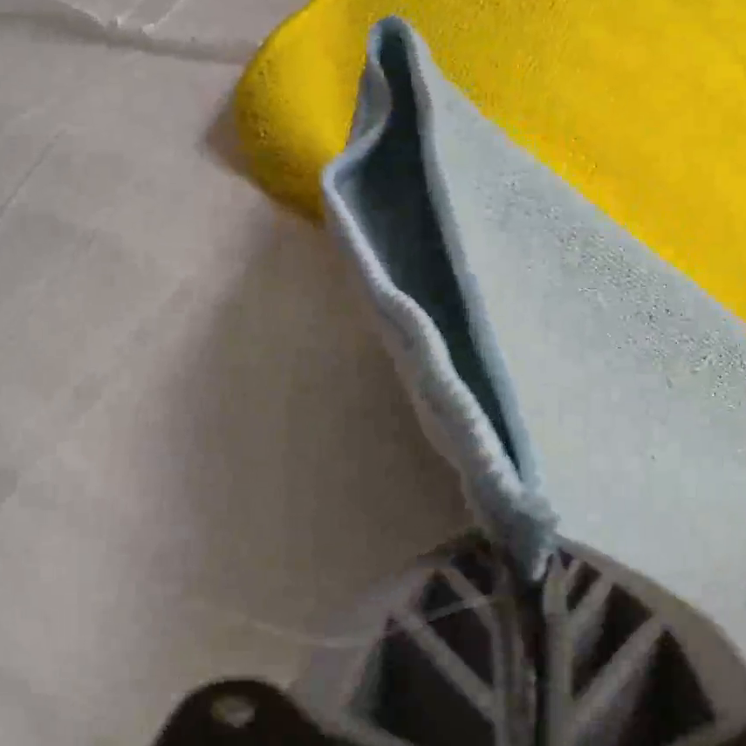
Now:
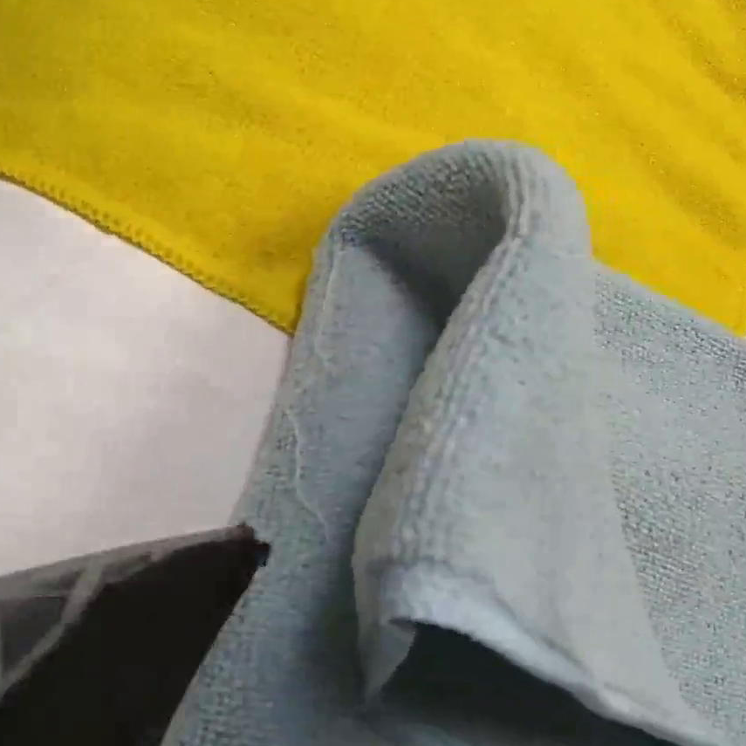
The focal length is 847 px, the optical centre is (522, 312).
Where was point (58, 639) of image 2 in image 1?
on the gripper
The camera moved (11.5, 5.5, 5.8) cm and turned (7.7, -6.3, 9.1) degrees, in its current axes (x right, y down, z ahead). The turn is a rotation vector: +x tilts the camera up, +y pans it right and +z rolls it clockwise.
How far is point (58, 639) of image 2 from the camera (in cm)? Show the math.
Match in image 1: it moves with the camera, so can't triangulate
Depth by eye ~ 7.3 cm
